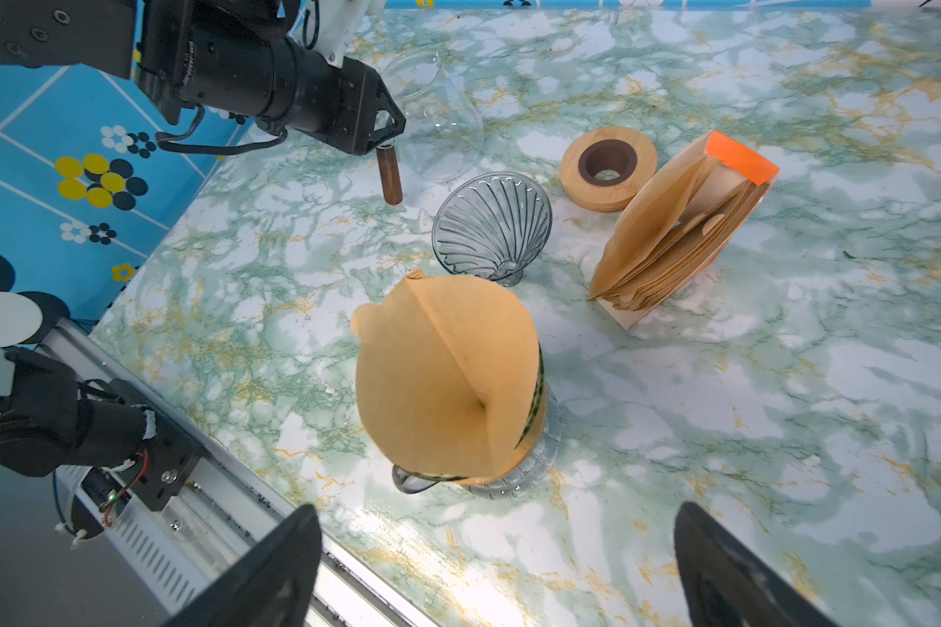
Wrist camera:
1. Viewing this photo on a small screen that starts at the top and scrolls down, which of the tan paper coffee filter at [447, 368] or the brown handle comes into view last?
the tan paper coffee filter
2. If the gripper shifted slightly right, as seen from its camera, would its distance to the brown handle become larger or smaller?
larger
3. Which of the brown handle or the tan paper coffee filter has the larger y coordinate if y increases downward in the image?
the tan paper coffee filter
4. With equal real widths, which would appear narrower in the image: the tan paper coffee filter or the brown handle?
the brown handle
